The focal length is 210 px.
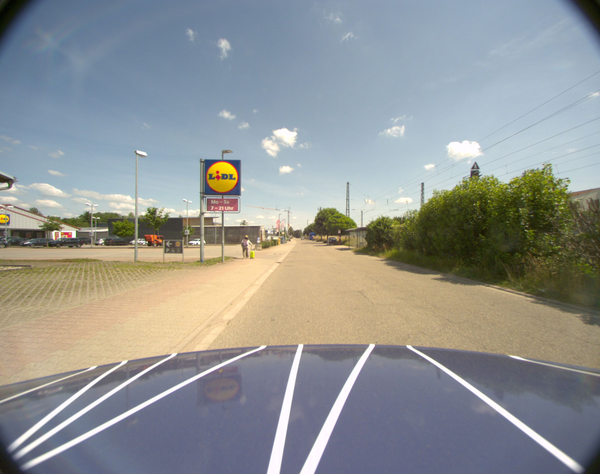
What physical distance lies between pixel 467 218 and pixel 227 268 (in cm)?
1076

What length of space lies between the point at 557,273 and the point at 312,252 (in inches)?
695

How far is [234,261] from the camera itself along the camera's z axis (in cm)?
1385

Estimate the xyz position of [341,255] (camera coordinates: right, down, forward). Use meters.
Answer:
(3.60, 1.39, 18.72)

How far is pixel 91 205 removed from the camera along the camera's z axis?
3017 cm

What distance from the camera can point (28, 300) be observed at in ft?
16.8

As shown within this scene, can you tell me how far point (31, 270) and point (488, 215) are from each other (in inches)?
695

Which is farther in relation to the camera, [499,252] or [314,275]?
[314,275]

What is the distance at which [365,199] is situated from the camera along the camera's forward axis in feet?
144

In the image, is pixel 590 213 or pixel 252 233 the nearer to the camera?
pixel 590 213

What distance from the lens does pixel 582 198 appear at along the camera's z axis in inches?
1453

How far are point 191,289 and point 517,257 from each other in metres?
9.86

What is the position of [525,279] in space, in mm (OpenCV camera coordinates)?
(6409, 1142, 6028)

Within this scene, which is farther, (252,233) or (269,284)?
(252,233)

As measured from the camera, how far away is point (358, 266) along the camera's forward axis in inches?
450

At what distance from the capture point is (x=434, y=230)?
10.1m

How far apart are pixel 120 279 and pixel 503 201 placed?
13215 mm

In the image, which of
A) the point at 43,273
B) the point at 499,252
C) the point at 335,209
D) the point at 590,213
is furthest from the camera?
the point at 335,209

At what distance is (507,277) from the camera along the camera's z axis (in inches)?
251

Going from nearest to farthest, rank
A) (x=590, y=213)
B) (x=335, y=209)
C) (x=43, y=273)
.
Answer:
(x=590, y=213) → (x=43, y=273) → (x=335, y=209)

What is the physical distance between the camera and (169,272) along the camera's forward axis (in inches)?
358

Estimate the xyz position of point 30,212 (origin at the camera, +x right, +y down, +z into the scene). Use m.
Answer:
(-61.37, -6.09, 47.74)

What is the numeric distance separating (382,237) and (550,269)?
11.1m
